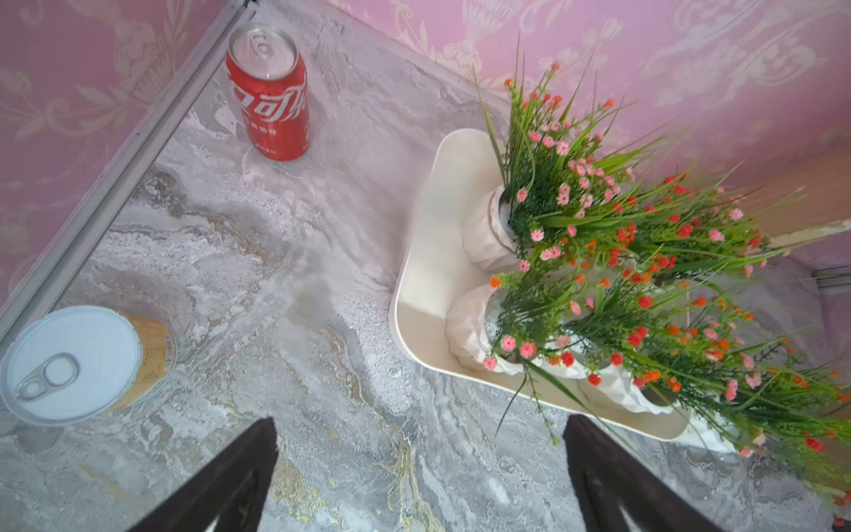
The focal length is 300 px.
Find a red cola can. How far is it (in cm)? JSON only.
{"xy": [271, 101], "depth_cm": 25.9}
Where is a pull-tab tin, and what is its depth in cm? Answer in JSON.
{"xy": [78, 364], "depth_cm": 20.8}
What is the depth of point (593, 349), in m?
0.274
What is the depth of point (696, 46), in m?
0.360
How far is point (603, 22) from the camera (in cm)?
36.7
